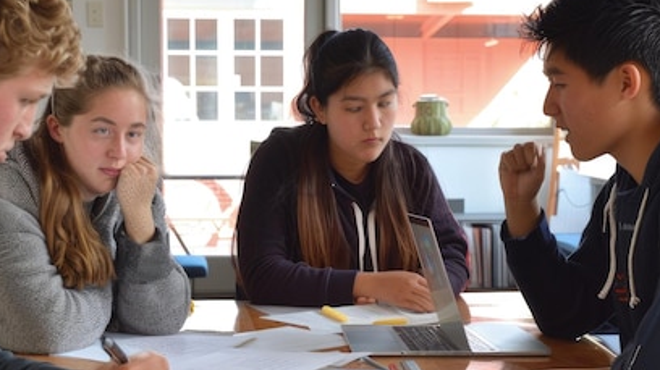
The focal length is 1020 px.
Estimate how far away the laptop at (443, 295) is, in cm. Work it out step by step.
Edges: (347, 345), (547, 346)
Real span across the view ≈ 31.5 cm
Span in pixels = sqrt((547 - 347)^2 + (346 - 345)^2) = 200 px
Distance from the camera = focal length * real span / span in pixels = 1020 * 31.5 / 200 = 160.7 cm
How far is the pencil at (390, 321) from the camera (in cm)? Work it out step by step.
Edges: (373, 322), (407, 321)
Real span across the view ≈ 6.0 cm
Span in pixels = sqrt((407 - 373)^2 + (322 - 321)^2) = 34 px
Distance from the camera = focal length * real span / span in pixels = 1020 * 6.0 / 34 = 180.0 cm
